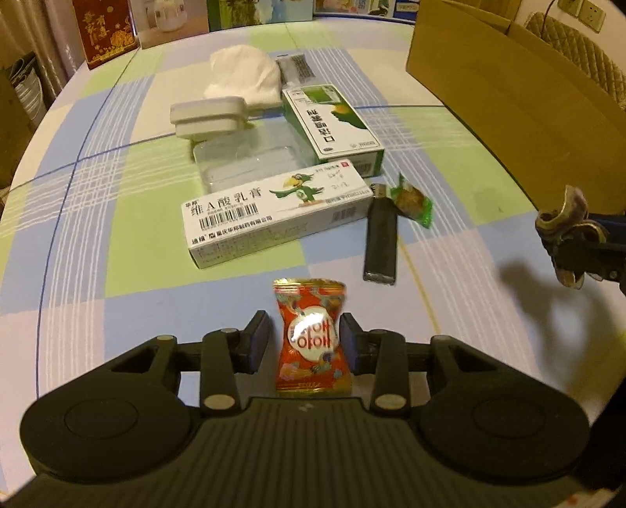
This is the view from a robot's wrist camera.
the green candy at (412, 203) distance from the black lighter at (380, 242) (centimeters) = 4.3
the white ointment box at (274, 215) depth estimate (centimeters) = 18.0
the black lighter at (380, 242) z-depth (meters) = 0.192
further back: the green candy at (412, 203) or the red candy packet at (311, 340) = green candy
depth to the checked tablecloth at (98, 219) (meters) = 0.204
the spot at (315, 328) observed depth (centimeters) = 14.5
